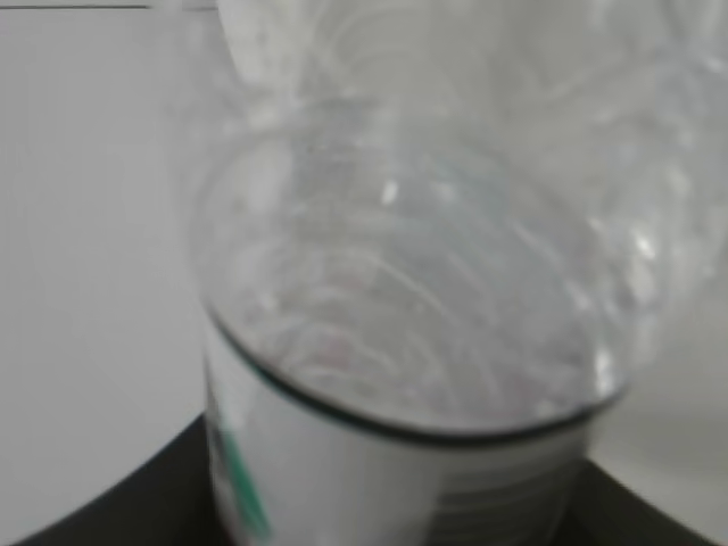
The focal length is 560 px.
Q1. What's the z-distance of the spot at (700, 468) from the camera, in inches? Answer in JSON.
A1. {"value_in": 7.6}

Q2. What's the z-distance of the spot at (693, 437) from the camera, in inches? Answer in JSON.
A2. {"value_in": 7.7}

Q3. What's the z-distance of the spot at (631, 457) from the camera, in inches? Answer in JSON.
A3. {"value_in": 8.1}

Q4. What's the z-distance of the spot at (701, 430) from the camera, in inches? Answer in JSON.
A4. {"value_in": 7.6}

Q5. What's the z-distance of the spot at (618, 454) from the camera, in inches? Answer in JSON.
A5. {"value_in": 8.1}

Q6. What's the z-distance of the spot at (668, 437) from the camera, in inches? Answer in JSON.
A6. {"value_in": 7.9}

